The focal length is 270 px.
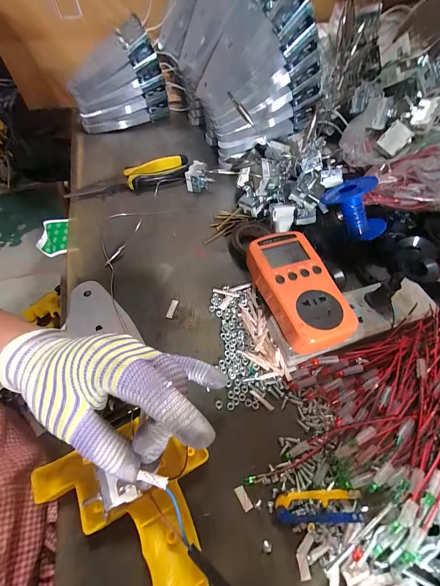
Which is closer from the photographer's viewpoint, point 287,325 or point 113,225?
point 287,325

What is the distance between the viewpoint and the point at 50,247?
0.359 metres

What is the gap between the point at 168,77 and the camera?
1.641ft

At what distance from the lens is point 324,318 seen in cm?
23.8

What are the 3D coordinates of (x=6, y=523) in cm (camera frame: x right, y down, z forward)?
(-15.3, 16.6, 19.1)

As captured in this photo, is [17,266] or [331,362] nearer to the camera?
[331,362]

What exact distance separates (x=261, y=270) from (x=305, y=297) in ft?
0.167

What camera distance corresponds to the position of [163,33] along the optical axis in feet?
1.478

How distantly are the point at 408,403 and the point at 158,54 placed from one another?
58.9 cm

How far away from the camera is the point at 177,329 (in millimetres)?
300

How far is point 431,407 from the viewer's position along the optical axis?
23.0cm

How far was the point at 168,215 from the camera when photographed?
1.248 ft

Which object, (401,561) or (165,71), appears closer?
(401,561)

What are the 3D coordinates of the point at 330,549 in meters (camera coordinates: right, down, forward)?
(0.085, 0.198, 0.206)

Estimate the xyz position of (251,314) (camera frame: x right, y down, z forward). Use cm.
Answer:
(3.5, 2.5, 30.0)

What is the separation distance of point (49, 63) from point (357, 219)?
55.8 centimetres

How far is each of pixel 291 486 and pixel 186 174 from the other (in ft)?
1.287

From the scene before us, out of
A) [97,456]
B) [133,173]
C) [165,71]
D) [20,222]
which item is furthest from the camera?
[20,222]

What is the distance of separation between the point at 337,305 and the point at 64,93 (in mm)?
597

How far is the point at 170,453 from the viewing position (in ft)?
0.742

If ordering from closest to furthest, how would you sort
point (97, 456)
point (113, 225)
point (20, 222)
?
point (97, 456) → point (113, 225) → point (20, 222)

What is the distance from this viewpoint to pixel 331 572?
0.199 meters

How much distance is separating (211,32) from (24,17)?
29.1 cm
